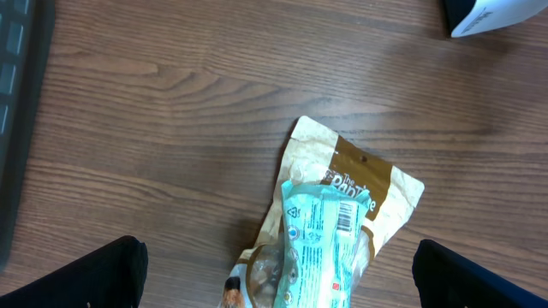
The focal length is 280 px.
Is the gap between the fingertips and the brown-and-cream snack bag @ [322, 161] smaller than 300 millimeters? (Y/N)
Y
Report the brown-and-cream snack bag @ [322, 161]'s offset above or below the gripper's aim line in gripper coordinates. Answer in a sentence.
The gripper should go 48 millimeters down.
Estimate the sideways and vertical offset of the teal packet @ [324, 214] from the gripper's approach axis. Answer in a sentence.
The gripper should go 43 millimeters right and 82 millimeters down.
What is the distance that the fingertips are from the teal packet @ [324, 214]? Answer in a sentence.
That's about 155 millimeters.
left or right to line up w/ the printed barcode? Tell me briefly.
Right!
